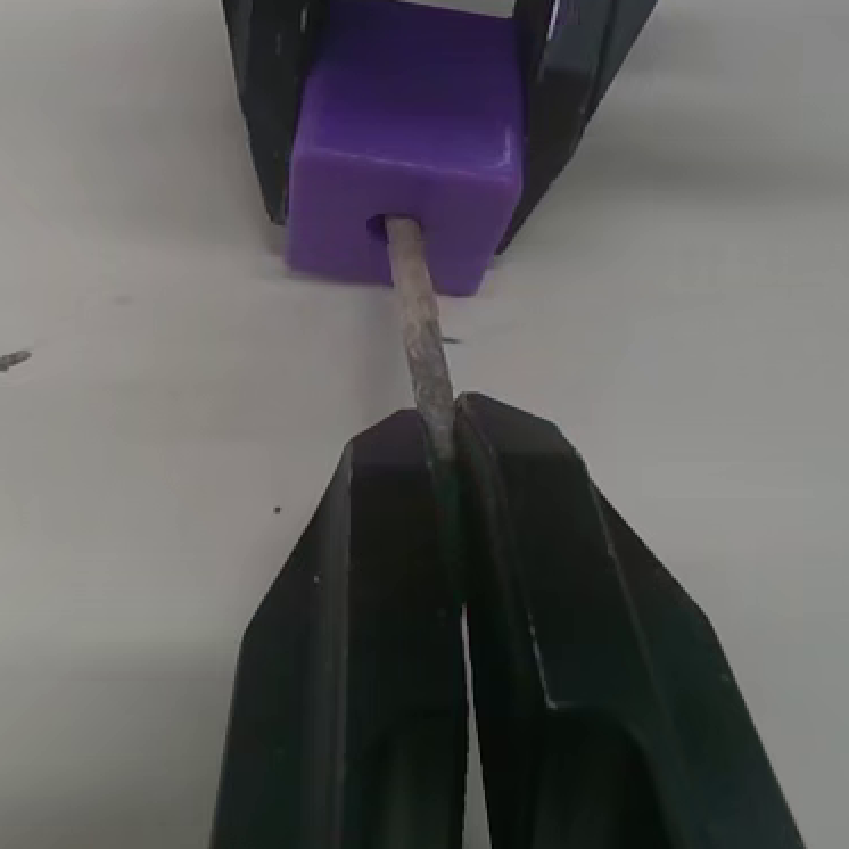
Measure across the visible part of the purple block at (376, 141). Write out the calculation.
Actual span: about 2.8 cm
Edges: (298, 129), (519, 164)
Span in pixels = sqrt((519 - 298)^2 + (164 - 129)^2) = 224 px
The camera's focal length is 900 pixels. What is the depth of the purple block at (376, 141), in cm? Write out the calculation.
Depth = focal length * actual span / span in pixels = 900 * 2.8 / 224 = 11.2 cm
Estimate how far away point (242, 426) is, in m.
0.12
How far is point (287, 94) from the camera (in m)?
0.12
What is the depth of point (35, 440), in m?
0.12
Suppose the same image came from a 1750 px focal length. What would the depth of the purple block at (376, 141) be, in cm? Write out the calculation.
Depth = focal length * actual span / span in pixels = 1750 * 2.8 / 224 = 21.9 cm
